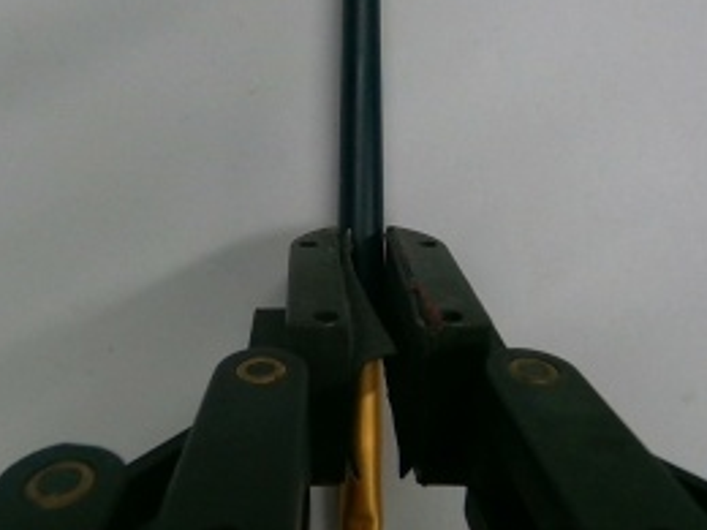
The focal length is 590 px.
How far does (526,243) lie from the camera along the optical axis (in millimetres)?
114

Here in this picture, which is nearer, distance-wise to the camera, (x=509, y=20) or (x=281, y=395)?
(x=281, y=395)

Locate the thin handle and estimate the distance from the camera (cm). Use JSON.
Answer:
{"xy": [360, 74], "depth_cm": 10.7}

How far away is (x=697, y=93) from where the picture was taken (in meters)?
0.121

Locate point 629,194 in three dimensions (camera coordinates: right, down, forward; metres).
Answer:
(0.053, -0.014, 0.118)

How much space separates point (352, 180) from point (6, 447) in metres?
0.076

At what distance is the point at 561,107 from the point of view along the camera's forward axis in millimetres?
116

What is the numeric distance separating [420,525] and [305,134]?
7.3 centimetres

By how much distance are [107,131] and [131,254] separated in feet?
0.073

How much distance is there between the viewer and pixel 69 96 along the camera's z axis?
10.0 centimetres

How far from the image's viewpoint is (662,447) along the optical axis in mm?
119

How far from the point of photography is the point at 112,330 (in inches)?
3.98

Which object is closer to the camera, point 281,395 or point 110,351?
point 281,395

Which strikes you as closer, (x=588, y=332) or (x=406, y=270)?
(x=406, y=270)

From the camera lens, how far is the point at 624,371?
11.8 centimetres

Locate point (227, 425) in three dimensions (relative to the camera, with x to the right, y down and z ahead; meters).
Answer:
(-0.013, 0.017, 0.062)

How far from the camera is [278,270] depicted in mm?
107

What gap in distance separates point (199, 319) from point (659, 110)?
9.7 centimetres
